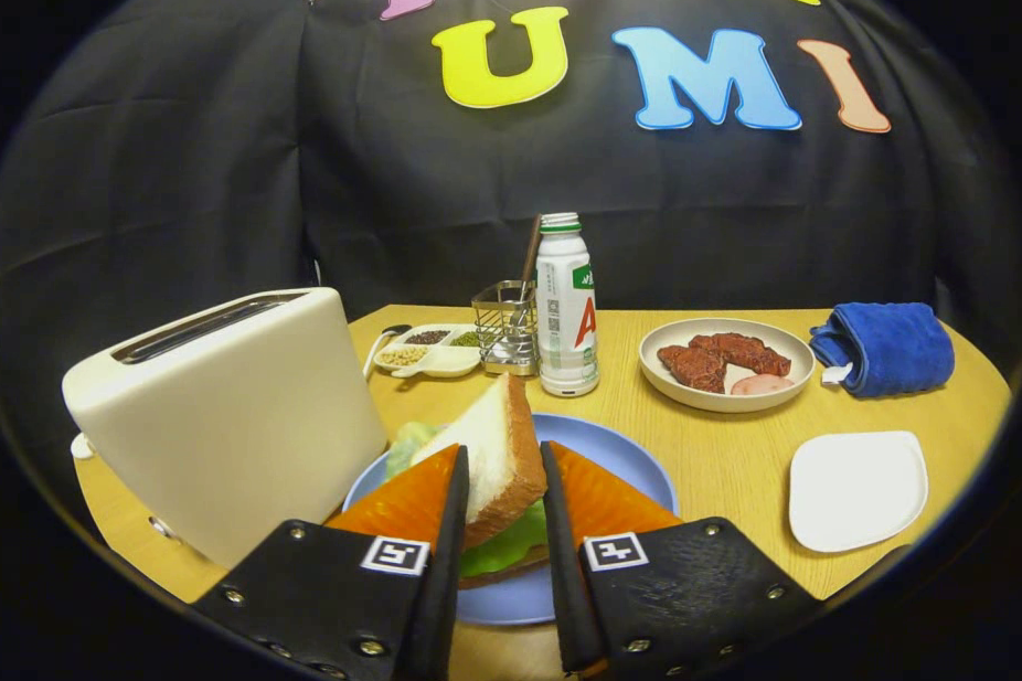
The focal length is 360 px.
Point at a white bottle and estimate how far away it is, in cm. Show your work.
Position in the image: (563, 255)
Edges: (536, 306), (592, 303)
Size in the image = sqrt((592 - 536)**2 + (306 - 303)**2) = 56 px
True size ~ 5.5 cm
Distance = focal length * true size / size in the image = 360 * 5.5 / 56 = 35.4 cm
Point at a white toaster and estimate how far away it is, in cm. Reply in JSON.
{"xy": [224, 413], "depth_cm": 12.6}
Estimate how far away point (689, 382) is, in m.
0.311
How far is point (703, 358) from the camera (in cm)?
34.6
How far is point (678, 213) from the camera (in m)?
0.563
